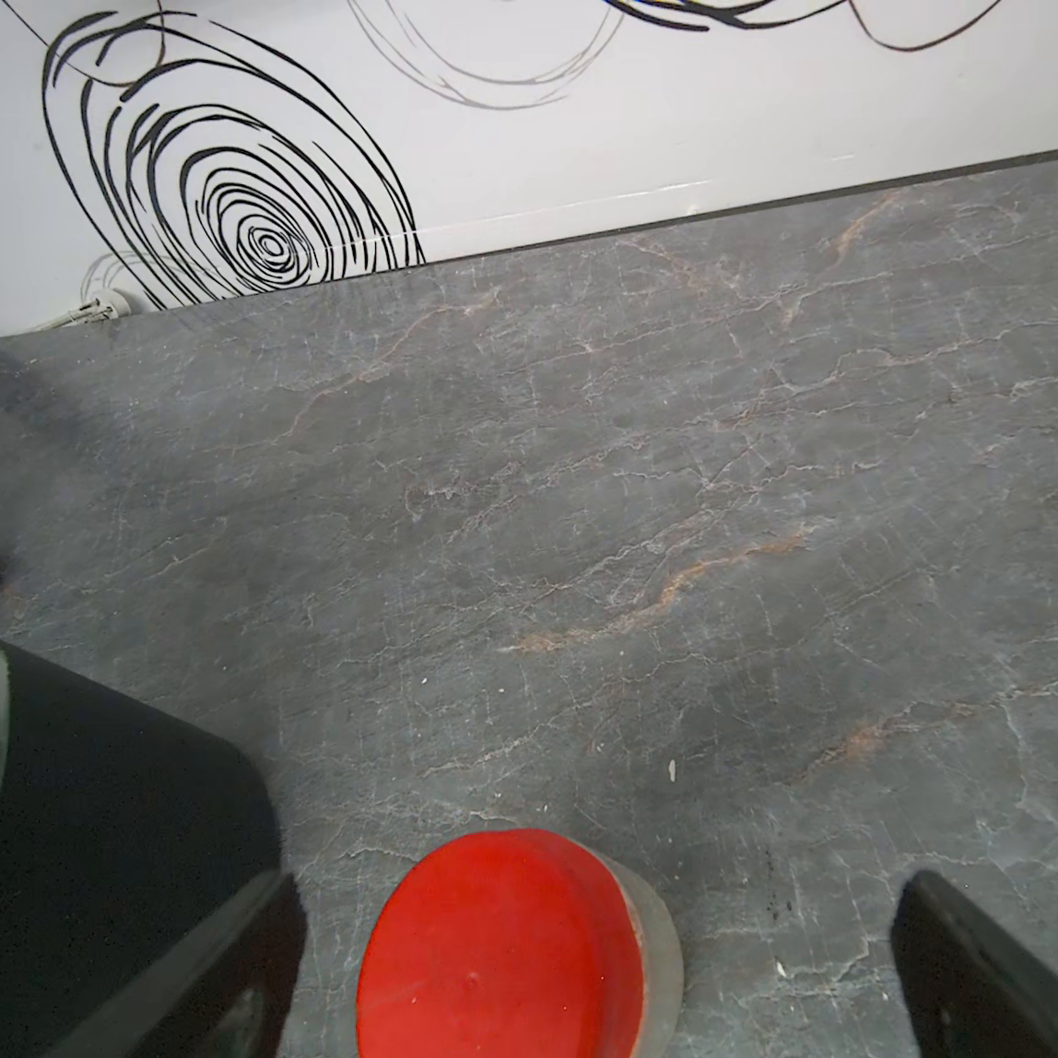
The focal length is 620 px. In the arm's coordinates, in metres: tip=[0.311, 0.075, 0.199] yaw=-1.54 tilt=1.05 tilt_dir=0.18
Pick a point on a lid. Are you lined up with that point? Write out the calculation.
Lid: at (499, 966)
Going straight down, the gripper lands at: (720, 948)
Error right in the image ≈ -0.041 m
Error up in the image ≈ -0.008 m
Image right, in the arm's axes = (cos(yaw), sin(yaw)) = (cos(-1.54), sin(-1.54)) = (0.031, -1.000)
Image up, in the arm's axes = (-sin(yaw), cos(yaw)) = (1.000, 0.031)
Move = error right * image right + error up * image up = -0.041 * (0.031, -1.000) + (-0.008) * (1.000, 0.031) = (-0.009, 0.041) m
Target = tip + move = (0.311, 0.075) + (-0.009, 0.041) = (0.302, 0.116) m
Distance to move = sqrt((-0.009)^2 + 0.041^2) = 0.042 m
Lined up (within 0.02 m)? 0.042 >= 0.02, so no
